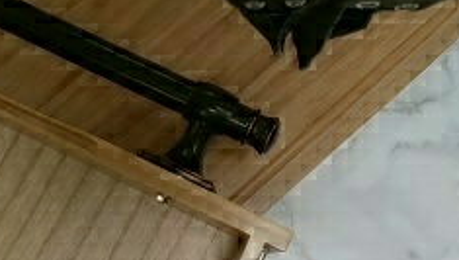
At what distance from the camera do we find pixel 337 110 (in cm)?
44.6

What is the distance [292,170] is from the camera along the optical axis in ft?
1.430

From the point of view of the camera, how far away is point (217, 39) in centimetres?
45.2

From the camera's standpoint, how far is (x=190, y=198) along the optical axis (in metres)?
0.326

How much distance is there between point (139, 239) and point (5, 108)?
132mm

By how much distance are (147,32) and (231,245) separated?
0.169 m

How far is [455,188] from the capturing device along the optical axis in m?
0.456

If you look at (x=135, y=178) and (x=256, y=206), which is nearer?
(x=135, y=178)

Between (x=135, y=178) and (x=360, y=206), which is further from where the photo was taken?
(x=360, y=206)

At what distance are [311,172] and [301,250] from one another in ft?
0.191

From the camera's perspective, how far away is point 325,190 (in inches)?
17.78

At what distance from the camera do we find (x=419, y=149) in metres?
0.460

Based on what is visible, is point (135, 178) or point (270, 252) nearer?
point (135, 178)

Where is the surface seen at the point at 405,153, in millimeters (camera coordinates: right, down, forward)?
(129, 18, 459)

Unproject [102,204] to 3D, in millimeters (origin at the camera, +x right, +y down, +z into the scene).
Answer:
(-88, 52, 411)

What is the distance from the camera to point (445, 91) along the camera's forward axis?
468mm

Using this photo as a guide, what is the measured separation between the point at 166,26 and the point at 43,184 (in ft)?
0.485

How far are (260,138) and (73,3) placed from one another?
19.0 cm

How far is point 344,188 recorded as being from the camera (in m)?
0.452

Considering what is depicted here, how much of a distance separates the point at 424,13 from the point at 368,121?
0.089 metres

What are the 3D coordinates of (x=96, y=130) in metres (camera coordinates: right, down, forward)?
(-0.097, 0.000, 0.435)
